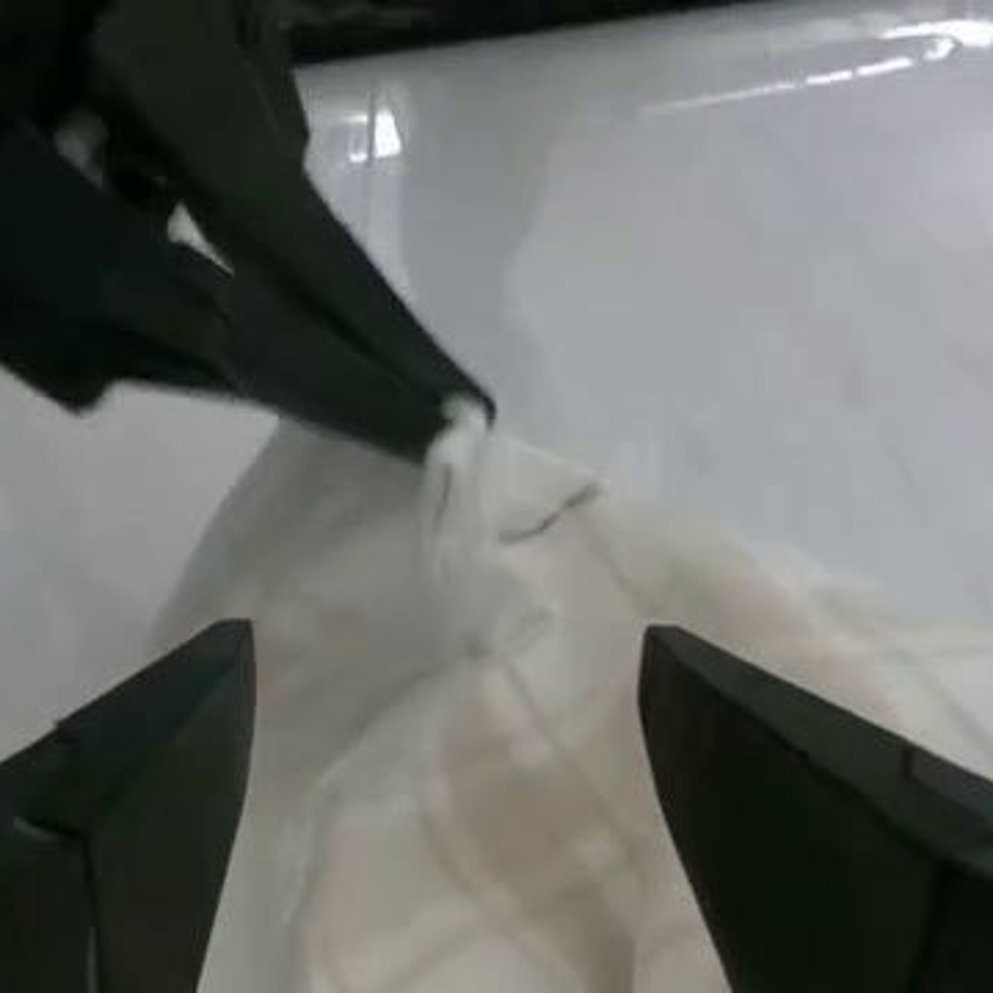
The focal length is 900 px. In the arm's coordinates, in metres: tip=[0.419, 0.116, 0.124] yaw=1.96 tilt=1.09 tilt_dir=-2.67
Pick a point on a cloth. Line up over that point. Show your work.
Cloth: pixel (456, 864)
Going straight down, the gripper lands at: (503, 931)
Error right in the image ≈ -0.010 m
Error up in the image ≈ 0.014 m
Image right, in the arm's axes = (cos(yaw), sin(yaw)) = (cos(1.96), sin(1.96)) = (-0.379, 0.925)
Image up, in the arm's axes = (-sin(yaw), cos(yaw)) = (-0.925, -0.379)
Move = error right · image right + error up · image up = -0.010 · (-0.379, 0.925) + 0.014 · (-0.925, -0.379) = (-0.009, -0.015) m
Goal = tip + move = (0.419, 0.116) + (-0.009, -0.015) = (0.410, 0.101) m
Distance to move = √((-0.009)² + (-0.015)²) = 0.017 m
Lined up to begin with (within 0.02 m)? 0.017 < 0.02, so yes
